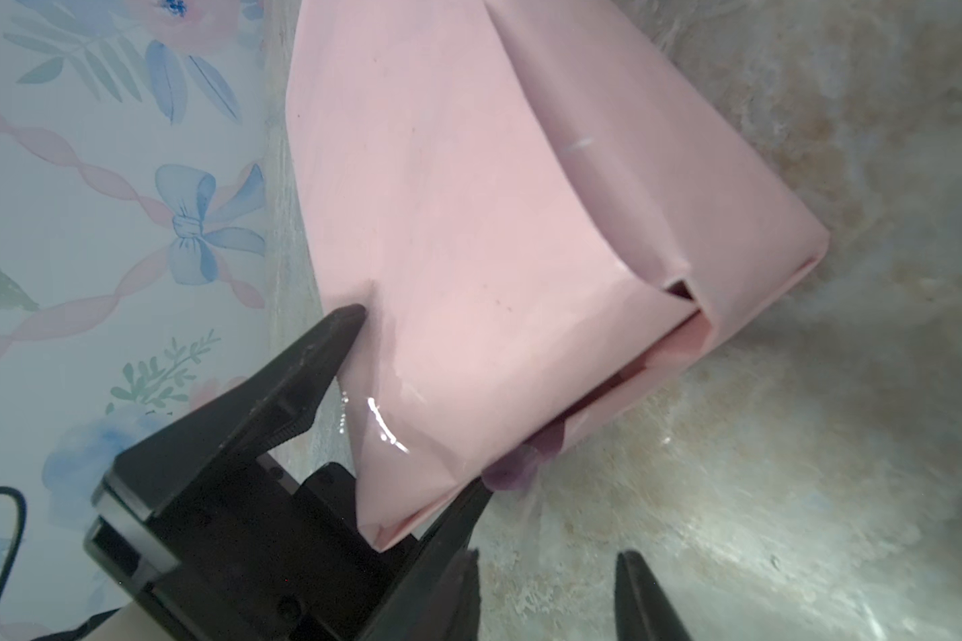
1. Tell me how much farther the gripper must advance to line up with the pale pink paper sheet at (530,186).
About 19 mm
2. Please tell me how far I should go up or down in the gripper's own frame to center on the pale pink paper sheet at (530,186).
71 mm up
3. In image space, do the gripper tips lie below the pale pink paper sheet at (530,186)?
Yes
